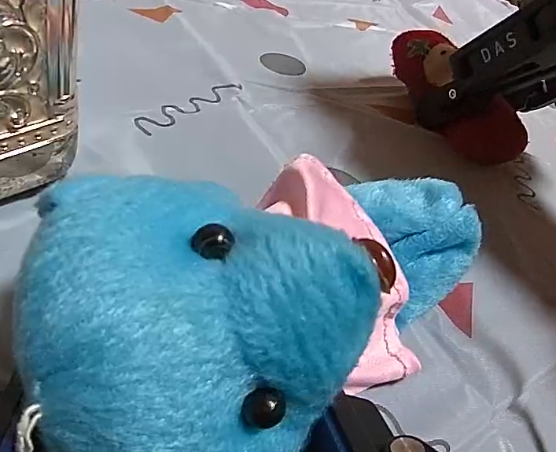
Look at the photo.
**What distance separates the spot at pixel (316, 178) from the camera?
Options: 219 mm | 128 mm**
128 mm

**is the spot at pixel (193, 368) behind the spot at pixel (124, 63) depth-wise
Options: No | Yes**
No

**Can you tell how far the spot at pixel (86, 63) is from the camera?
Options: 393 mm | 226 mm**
226 mm

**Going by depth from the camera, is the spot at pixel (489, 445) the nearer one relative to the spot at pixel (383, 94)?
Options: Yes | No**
Yes

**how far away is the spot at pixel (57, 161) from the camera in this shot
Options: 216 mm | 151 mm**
151 mm

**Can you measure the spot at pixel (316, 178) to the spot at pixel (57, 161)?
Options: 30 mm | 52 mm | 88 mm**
88 mm

